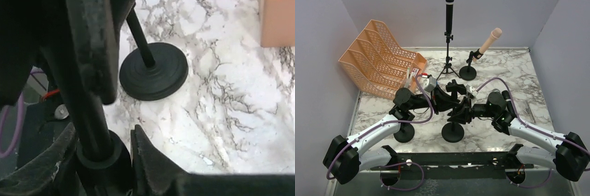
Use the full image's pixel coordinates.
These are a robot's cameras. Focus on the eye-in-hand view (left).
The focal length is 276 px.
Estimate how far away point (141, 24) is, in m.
0.538
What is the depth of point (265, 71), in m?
0.386
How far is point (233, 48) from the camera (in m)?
0.429
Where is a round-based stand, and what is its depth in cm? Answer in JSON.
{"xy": [153, 71], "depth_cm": 42.8}
